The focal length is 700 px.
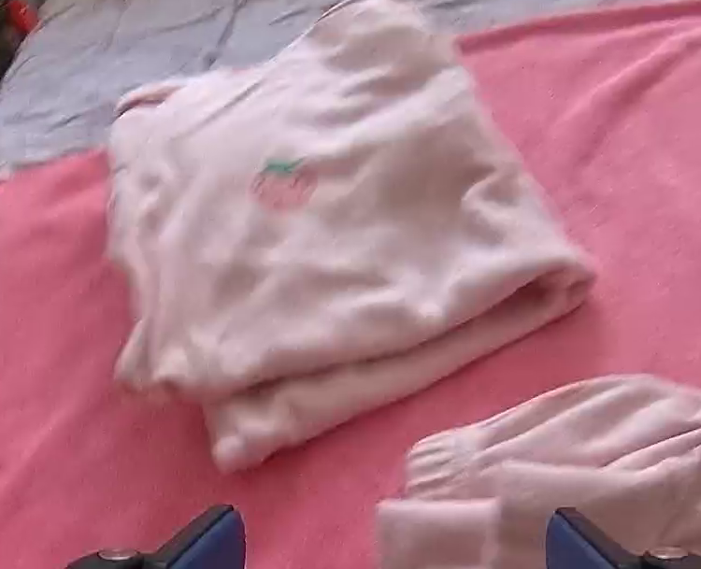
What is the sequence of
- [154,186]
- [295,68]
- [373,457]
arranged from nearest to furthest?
1. [373,457]
2. [154,186]
3. [295,68]

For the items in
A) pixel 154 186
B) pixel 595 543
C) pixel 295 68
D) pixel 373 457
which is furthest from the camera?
pixel 295 68

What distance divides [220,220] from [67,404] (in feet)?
0.36

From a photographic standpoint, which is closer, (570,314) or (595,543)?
(595,543)

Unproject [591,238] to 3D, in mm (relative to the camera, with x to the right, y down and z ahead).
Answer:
(108, -22, 302)

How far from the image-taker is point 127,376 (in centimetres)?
26.0

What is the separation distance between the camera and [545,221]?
293 mm

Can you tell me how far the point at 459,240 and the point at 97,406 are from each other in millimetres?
173

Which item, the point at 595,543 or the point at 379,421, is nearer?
the point at 595,543

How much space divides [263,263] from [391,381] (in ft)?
0.24

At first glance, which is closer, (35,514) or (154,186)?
(35,514)

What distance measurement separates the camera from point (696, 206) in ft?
0.99

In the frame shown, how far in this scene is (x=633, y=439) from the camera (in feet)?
0.65

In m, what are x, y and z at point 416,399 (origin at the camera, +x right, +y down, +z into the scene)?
(0.025, 0.044, 0.266)

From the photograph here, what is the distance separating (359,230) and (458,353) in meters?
0.07

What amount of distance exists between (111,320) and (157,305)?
0.210 feet

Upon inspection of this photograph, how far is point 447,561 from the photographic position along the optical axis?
16.9cm

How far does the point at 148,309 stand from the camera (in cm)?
27.4

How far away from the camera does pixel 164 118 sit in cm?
34.7

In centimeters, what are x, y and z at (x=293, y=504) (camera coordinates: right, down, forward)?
(-2.1, 8.0, 24.7)

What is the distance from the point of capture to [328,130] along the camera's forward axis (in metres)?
0.33

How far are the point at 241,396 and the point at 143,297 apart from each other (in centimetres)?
5.8

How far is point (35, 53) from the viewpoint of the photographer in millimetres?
588
